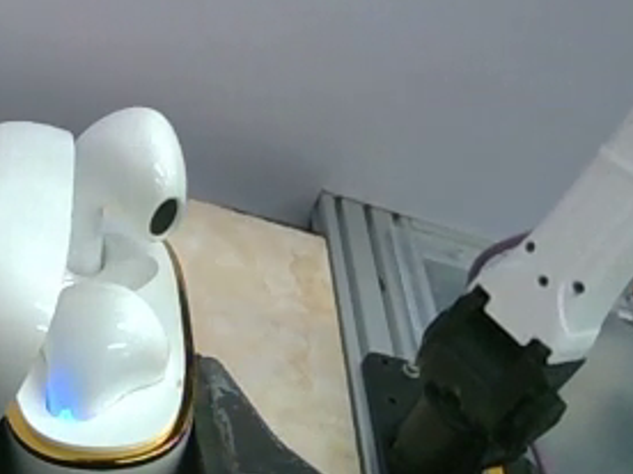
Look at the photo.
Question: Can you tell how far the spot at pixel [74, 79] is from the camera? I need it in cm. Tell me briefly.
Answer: Roughly 85.3 cm.

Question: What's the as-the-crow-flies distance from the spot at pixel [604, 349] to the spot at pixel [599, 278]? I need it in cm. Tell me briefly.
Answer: Just about 36.3 cm.

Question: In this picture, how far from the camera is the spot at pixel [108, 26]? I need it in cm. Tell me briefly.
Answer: 82.8 cm.

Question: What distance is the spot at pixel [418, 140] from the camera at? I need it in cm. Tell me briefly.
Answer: 93.1 cm from the camera.

